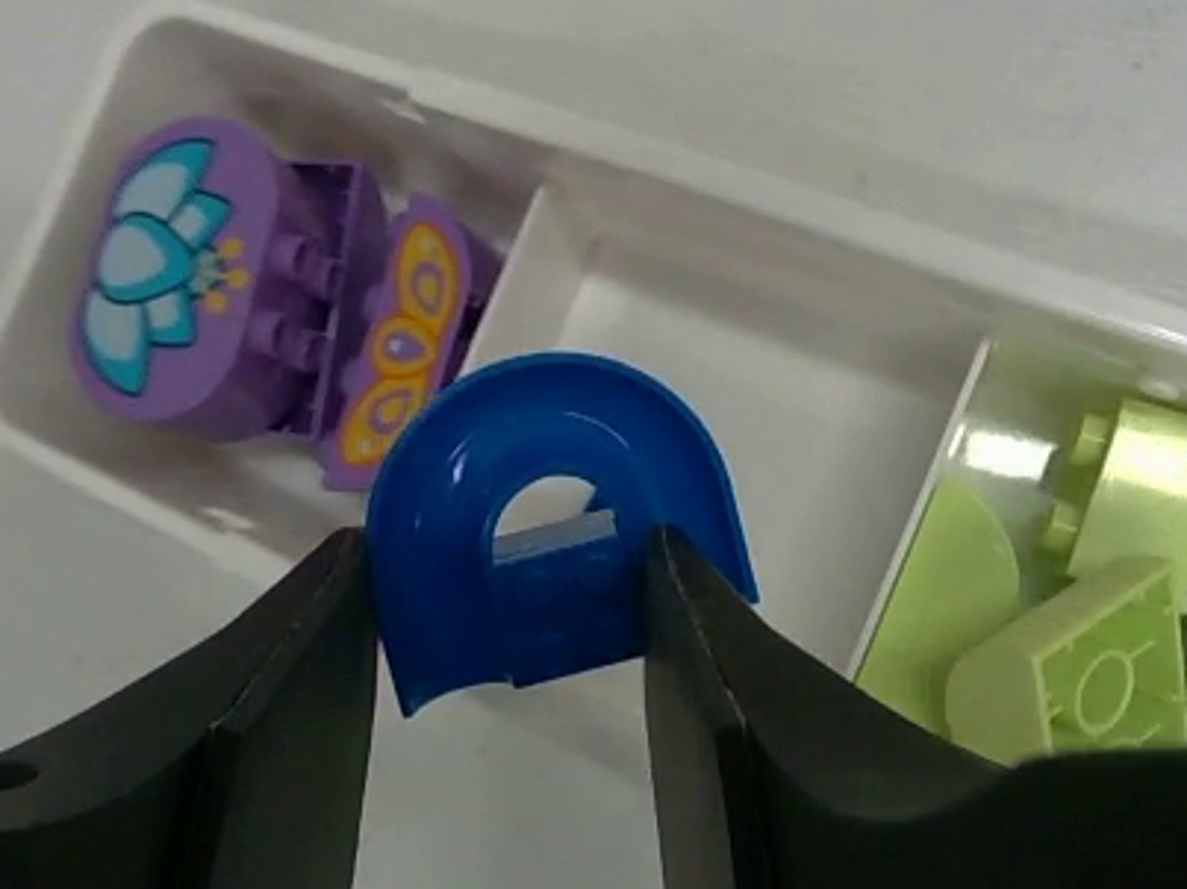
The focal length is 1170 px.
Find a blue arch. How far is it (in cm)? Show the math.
Location: (531, 607)
Opposite edges: (506, 363), (583, 669)
Apparent size = sqrt((583 - 506)^2 + (669 - 363)^2) = 316 px
Physical size ≈ 3.9 cm
Depth = focal length * physical size / apparent size = 1170 * 3.9 / 316 = 14.4 cm
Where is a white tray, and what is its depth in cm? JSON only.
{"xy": [820, 322], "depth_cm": 23.5}
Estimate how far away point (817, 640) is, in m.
0.23
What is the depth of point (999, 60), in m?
0.24
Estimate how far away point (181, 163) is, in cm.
23.2
